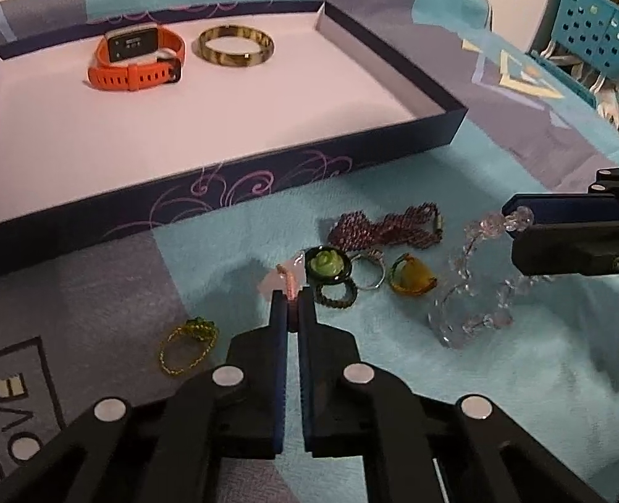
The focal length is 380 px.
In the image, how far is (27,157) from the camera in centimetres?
16.4

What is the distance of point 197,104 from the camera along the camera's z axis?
0.217 metres

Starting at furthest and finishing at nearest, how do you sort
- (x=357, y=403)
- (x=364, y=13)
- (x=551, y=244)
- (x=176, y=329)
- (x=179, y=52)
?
(x=364, y=13) > (x=179, y=52) > (x=176, y=329) > (x=551, y=244) > (x=357, y=403)

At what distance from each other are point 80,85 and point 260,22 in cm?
16.5

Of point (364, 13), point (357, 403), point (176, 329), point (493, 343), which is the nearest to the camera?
point (357, 403)

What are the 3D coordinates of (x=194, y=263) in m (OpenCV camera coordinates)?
(-0.049, 0.006, 0.158)

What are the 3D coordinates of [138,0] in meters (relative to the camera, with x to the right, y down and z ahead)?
(-0.157, -0.227, 0.268)

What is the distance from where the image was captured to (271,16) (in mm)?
287

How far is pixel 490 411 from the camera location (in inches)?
2.70

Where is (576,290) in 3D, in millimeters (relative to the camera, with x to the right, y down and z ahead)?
(166, 30, 194)

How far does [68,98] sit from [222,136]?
0.370 feet

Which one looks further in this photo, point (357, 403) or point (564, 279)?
point (564, 279)

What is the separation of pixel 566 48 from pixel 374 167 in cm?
84.1

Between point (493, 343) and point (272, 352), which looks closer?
point (272, 352)

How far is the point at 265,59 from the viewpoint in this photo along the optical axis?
0.855 ft

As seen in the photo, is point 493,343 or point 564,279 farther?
point 564,279

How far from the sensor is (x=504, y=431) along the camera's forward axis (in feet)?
0.207

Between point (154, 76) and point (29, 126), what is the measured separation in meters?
0.089

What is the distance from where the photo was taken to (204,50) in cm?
24.4

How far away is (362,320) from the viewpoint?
6.30 inches

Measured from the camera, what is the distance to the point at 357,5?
398 millimetres

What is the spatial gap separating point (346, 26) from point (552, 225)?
267 millimetres

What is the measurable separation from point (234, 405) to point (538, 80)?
1.670 feet
